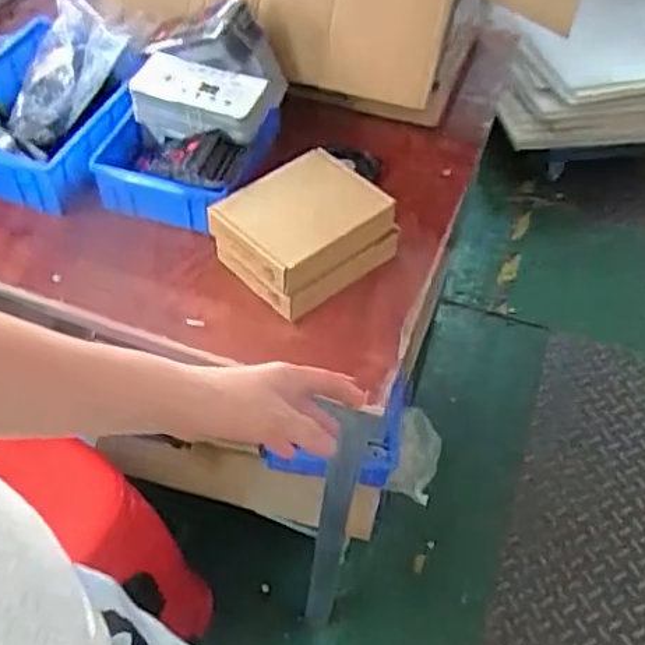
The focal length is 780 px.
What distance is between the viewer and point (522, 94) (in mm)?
1845

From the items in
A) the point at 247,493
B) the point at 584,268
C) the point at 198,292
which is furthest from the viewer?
the point at 584,268

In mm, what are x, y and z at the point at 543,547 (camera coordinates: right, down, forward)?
(403, 411, 1441)

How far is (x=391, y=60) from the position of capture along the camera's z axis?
1085 mm

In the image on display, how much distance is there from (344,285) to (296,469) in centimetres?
42.3

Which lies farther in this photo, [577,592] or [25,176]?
[577,592]

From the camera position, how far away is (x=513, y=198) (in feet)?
6.625

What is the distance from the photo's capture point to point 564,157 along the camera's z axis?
1.959 meters

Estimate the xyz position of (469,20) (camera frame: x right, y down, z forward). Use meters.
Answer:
(0.205, -0.421, 1.089)

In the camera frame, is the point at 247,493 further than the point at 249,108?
Yes

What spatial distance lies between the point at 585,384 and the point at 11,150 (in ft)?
4.053

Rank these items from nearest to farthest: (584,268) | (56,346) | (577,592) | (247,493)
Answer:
(56,346), (247,493), (577,592), (584,268)

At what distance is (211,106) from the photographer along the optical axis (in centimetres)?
91.6

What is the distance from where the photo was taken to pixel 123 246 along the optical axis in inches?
36.77

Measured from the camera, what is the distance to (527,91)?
1.838 metres

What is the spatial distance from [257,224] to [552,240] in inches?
55.03

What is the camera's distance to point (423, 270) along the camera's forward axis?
35.61 inches

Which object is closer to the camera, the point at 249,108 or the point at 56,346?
the point at 56,346

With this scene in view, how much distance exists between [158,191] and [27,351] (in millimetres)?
478

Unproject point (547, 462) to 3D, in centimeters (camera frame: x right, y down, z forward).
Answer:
(44.9, 28.0, 157.4)

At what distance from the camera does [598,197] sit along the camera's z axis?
198.1cm

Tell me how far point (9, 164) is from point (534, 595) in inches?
43.21

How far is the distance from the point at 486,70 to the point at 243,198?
564mm
